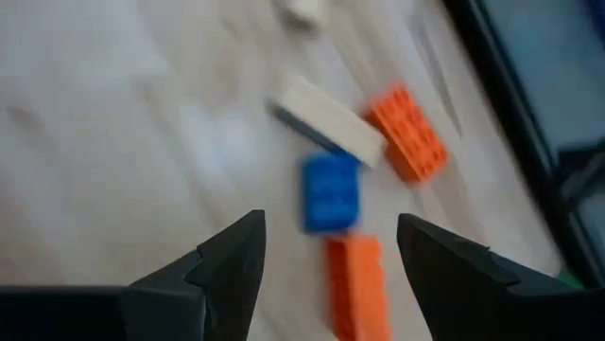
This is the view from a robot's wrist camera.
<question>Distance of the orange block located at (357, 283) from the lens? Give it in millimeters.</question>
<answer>175 mm</answer>
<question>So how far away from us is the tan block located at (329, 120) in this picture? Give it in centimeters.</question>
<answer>19.0 cm</answer>
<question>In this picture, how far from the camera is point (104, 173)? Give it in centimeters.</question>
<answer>15.8 cm</answer>
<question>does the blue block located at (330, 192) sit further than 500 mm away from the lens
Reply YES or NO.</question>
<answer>NO</answer>
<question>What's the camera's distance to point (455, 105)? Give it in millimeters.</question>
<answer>246 mm</answer>
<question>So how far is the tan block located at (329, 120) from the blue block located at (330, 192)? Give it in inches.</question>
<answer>1.7 in</answer>
